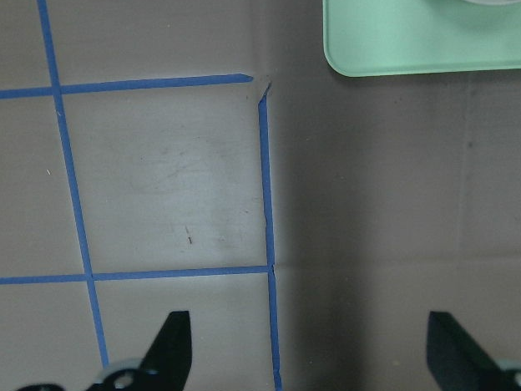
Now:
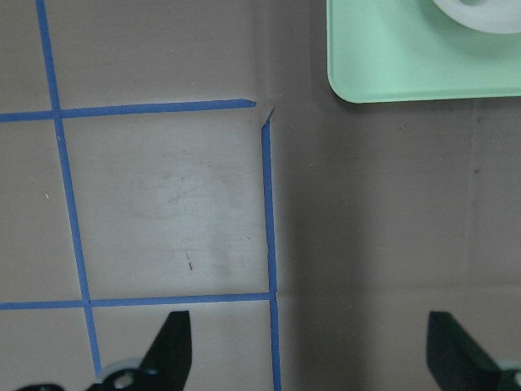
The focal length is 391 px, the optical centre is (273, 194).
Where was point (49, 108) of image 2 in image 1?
[49, 84]
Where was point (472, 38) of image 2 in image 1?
[466, 10]
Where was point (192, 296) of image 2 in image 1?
[192, 269]
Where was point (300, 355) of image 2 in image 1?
[298, 327]
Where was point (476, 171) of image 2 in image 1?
[470, 144]
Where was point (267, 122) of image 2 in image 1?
[264, 97]
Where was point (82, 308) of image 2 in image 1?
[84, 282]
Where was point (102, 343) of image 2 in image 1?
[105, 316]
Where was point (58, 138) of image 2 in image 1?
[58, 114]
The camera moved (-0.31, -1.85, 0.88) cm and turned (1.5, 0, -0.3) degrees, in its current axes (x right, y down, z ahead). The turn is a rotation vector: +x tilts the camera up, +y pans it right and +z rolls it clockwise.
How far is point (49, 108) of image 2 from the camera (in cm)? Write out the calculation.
Match in image 1: (49, 84)
Lens distortion: small
Corrected for the turn = (49, 84) rotated by (-1.5, 0, 0.3) degrees = (51, 94)
Shift in y = 94 - 108 = -14 px
Pixels from centre = 94 - 194 = -100 px
Depth = (focal length · move down - pixels from centre · move ahead) / shift = (391 · (-1.85) - (-100) · 0.88) / (-14) = (-723.35 - (-88)) / (-14) = -635.35 / (-14) = 45.4 cm
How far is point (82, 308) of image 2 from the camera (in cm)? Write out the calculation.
Match in image 1: (84, 282)
Lens distortion: small
Corrected for the turn = (84, 282) rotated by (-1.5, 0, 0.3) degrees = (82, 292)
Shift in y = 292 - 308 = -16 px
Pixels from centre = 292 - 194 = 98 px
Depth = (focal length · move down - pixels from centre · move ahead) / shift = (391 · (-1.85) - 98 · 0.88) / (-16) = (-723.35 - 86.24) / (-16) = -809.59 / (-16) = 50.6 cm
